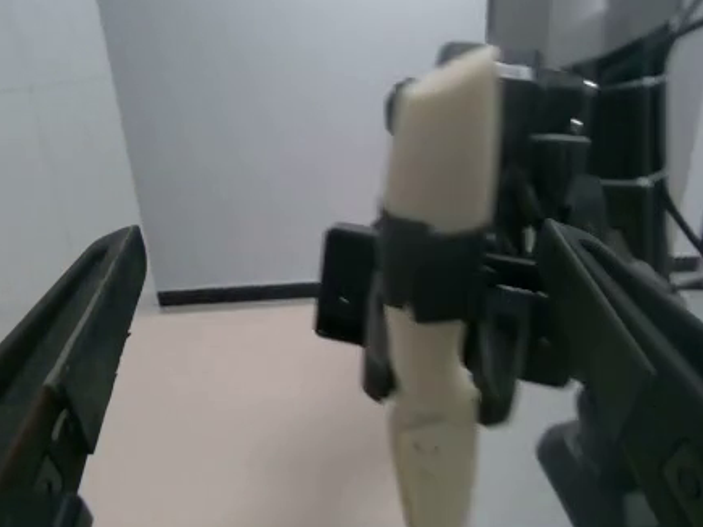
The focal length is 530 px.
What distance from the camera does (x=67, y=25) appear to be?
38.76 inches

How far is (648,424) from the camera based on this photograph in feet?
0.291

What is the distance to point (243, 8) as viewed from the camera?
4.323 feet

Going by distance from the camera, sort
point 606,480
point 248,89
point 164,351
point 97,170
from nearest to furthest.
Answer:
point 606,480 < point 164,351 < point 97,170 < point 248,89

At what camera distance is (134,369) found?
770 millimetres

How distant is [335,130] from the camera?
145.4 centimetres

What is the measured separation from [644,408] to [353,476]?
20.64 inches

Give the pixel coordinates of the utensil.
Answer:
[437,275]

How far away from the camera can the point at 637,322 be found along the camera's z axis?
3.73 inches

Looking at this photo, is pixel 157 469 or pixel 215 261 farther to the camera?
pixel 215 261

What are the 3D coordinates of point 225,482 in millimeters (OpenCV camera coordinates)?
(-138, 239, 561)

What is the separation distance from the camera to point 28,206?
2.790ft

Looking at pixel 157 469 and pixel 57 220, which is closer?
pixel 157 469

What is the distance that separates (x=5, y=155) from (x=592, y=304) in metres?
0.926

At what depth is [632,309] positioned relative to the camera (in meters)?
0.098

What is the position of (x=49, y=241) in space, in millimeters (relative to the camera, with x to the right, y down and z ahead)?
(-557, -41, 920)

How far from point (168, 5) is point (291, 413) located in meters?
1.089
